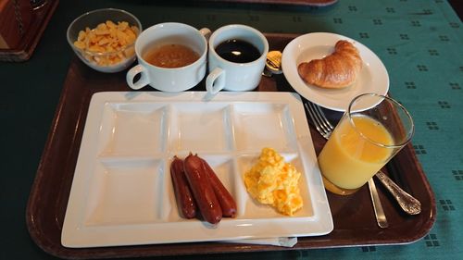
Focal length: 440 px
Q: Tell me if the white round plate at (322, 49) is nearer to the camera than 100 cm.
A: Yes
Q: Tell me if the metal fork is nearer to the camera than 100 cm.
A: Yes
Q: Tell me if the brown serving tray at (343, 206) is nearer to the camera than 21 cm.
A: No
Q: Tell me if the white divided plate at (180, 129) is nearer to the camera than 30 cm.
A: No
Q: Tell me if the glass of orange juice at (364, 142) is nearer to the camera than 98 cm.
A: Yes
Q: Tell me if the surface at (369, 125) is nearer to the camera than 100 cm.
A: Yes
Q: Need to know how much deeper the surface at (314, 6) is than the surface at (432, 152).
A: Approx. 13.6 cm
